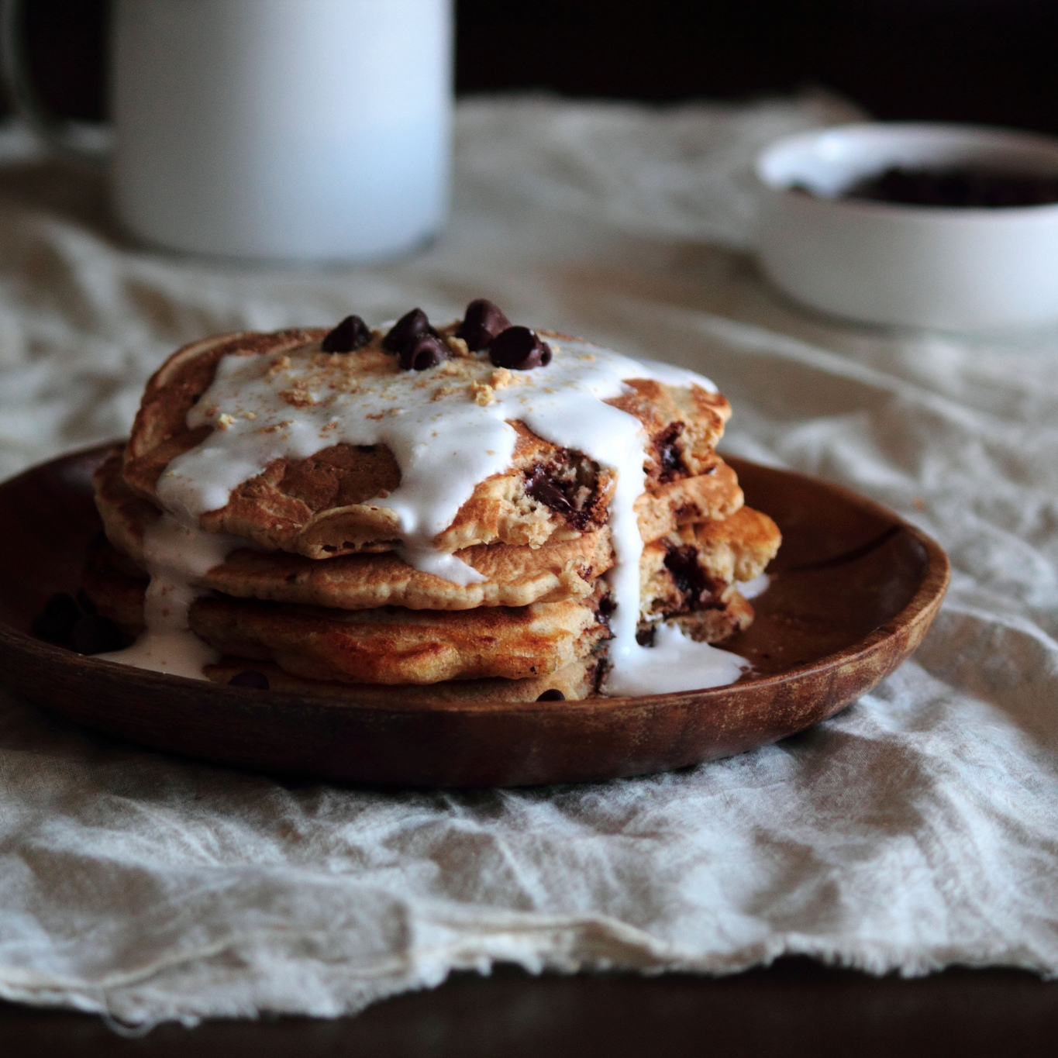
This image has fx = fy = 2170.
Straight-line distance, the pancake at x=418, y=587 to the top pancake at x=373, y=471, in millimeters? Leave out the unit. 27
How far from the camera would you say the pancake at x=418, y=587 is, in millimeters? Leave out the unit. 379
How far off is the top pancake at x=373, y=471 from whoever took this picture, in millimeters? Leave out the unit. 395
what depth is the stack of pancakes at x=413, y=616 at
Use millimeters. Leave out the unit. 386
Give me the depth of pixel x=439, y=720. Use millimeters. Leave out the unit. 366
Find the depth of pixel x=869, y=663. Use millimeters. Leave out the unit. 399
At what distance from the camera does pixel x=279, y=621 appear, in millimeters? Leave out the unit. 386
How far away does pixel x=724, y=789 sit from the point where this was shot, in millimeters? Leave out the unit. 395
